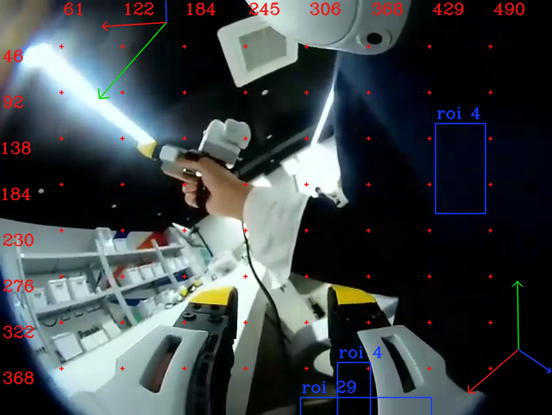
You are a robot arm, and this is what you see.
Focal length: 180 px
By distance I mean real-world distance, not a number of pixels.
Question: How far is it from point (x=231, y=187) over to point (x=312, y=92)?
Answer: 3.79 m.

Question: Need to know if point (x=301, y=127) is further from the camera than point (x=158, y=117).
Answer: Yep.

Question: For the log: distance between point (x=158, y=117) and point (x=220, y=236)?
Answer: 4.50 m.

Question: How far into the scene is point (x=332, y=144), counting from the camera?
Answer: 6.11 m.

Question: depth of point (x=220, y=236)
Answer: 5.75 m.

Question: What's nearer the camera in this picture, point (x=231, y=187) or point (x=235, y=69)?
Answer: Point (x=231, y=187).

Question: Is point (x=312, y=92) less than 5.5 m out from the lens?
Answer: Yep.

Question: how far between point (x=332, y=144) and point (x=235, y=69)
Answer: 5.15 m.

